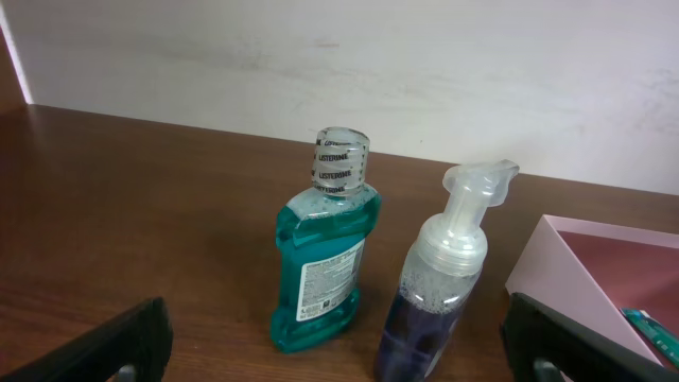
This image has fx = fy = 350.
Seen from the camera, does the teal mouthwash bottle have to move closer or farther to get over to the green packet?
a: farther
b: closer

a: farther

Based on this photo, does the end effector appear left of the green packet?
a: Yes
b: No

a: Yes

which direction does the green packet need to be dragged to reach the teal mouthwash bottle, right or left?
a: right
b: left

b: left

